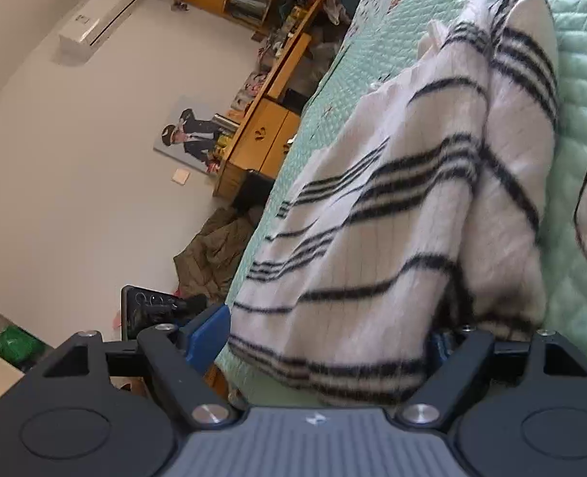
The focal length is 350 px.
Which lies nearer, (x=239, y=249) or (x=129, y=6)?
(x=239, y=249)

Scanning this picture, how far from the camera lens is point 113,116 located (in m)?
2.088

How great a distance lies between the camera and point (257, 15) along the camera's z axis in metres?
2.399

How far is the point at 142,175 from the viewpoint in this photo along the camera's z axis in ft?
6.838

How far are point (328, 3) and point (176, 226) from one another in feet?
5.923

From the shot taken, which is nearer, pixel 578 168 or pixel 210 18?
pixel 578 168

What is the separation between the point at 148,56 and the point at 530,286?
2.769 m

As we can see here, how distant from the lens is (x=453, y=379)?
6.6cm

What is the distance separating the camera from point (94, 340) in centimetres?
8.1

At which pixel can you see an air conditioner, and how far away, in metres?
(100, 17), 2.010 metres

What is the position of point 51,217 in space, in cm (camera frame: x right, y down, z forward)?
(-150.0, -11.2, 184.8)

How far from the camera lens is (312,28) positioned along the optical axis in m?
2.208

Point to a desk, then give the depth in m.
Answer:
[264, 127], 1.789 m

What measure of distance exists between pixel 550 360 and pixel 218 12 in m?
3.092

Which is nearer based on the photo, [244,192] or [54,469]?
[54,469]

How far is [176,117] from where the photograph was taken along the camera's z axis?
221.5 centimetres

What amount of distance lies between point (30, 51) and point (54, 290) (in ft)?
5.778

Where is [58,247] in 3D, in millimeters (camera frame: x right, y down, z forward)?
(-1422, 67, 1838)

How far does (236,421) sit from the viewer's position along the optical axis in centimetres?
5.6
